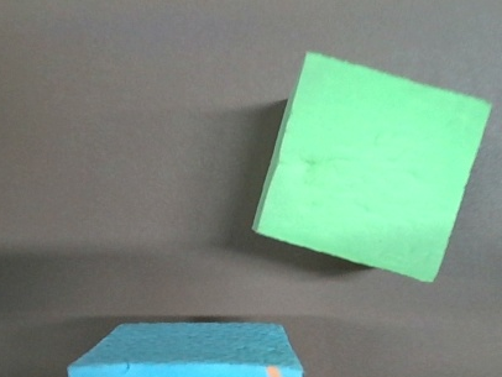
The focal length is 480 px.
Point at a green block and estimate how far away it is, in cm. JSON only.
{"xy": [377, 146], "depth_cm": 15.0}
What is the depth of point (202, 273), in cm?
21.3
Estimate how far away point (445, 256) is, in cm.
20.9
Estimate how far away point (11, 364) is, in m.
0.223
